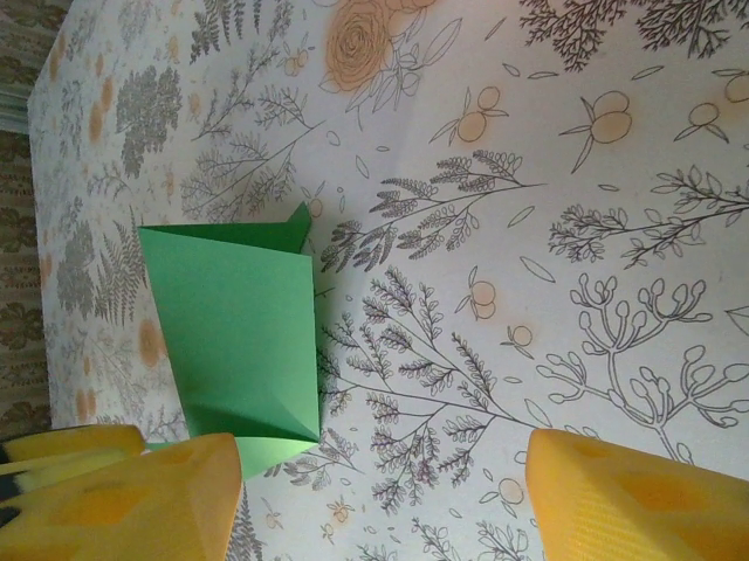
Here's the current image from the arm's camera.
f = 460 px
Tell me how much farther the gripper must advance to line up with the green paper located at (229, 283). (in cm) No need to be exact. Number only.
12
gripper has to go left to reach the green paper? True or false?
true
